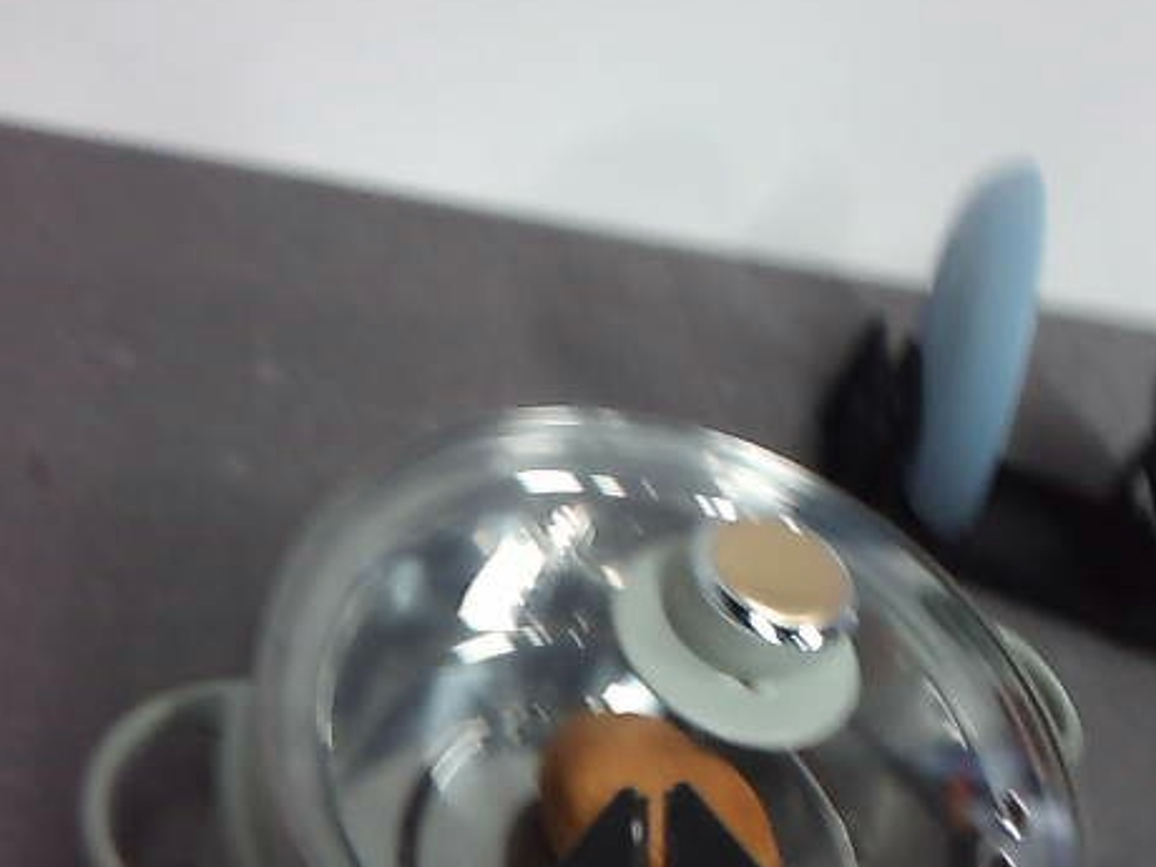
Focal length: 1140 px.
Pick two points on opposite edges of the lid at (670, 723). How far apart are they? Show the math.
Real size ≈ 24.1 cm
Edge pixels: (260, 680), (1064, 765)
Size in the image = sqrt((1064 - 260)^2 + (765 - 680)^2) = 808 px
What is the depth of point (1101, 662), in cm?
65.4
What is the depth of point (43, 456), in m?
0.50
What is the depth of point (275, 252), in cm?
66.0
